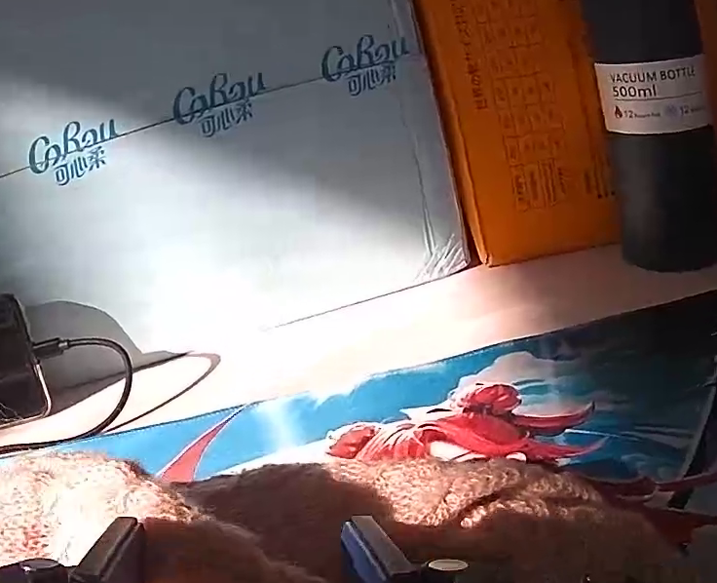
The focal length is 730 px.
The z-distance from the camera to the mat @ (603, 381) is 0.29 m.
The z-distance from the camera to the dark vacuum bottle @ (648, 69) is 0.35 m.
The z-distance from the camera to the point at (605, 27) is 0.36 m.
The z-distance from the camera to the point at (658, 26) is 0.34 m.
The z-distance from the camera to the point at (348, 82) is 0.41 m.
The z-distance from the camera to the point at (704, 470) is 0.22 m.
